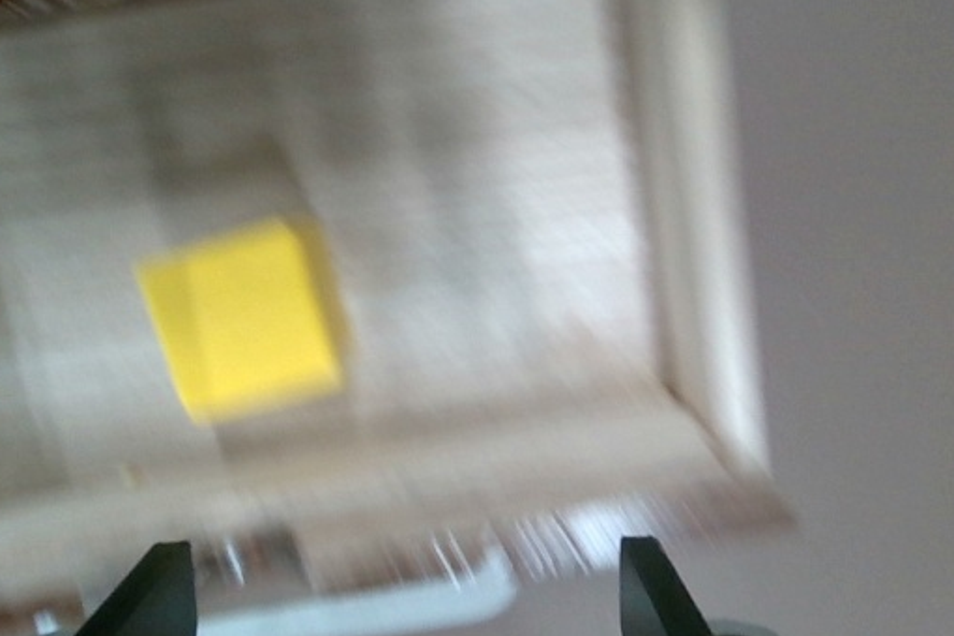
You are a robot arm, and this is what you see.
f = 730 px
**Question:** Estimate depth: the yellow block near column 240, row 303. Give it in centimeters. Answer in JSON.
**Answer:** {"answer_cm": 24.6}

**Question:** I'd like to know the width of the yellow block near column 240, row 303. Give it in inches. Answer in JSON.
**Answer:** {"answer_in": 2.4}

